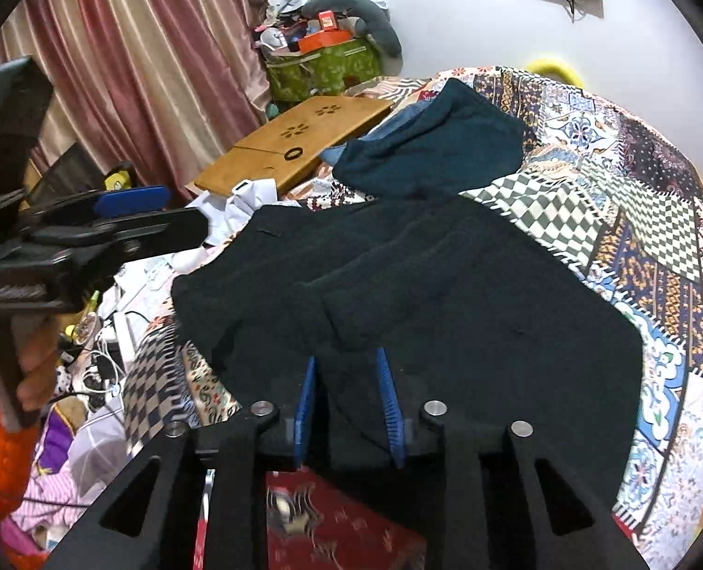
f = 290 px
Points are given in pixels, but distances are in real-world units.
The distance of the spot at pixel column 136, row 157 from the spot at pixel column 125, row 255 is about 156.9 cm.
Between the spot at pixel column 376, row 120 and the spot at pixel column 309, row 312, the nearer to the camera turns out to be the spot at pixel column 309, row 312.
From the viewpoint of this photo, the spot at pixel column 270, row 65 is 131.8 cm away.
